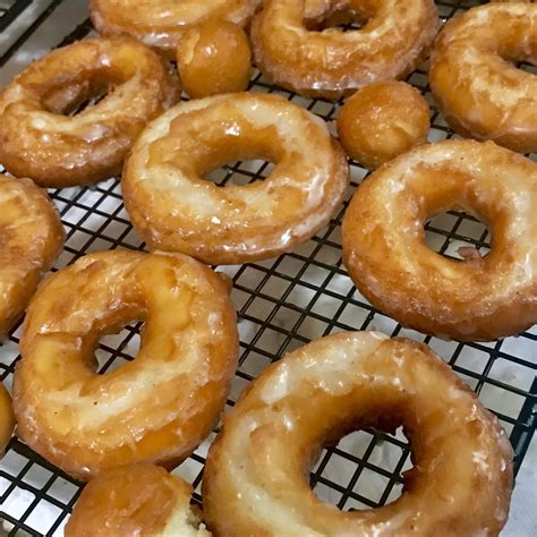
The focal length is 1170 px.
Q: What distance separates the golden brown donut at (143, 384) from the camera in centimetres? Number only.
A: 40.4
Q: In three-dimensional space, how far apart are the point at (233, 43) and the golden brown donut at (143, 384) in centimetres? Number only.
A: 16.3
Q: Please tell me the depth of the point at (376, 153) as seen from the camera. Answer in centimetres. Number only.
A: 46.4
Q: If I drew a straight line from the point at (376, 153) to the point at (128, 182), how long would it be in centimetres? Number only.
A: 10.0
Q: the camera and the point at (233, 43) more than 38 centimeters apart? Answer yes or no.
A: Yes
